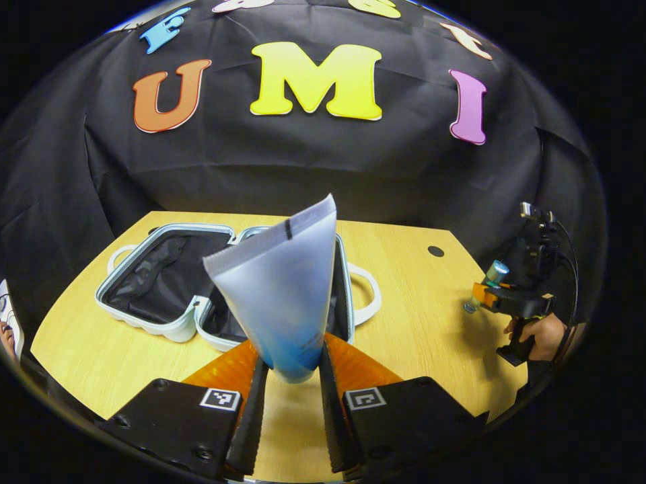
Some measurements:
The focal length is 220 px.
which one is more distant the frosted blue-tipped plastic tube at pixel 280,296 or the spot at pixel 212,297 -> spot at pixel 212,297
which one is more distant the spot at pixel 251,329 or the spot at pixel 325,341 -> spot at pixel 325,341
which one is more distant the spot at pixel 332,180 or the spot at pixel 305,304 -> spot at pixel 332,180
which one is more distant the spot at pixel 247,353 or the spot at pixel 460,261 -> spot at pixel 460,261
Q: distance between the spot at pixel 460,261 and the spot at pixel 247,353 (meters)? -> 0.616
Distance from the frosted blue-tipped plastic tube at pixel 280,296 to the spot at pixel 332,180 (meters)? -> 0.538
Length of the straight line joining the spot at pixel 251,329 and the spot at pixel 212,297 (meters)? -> 0.277
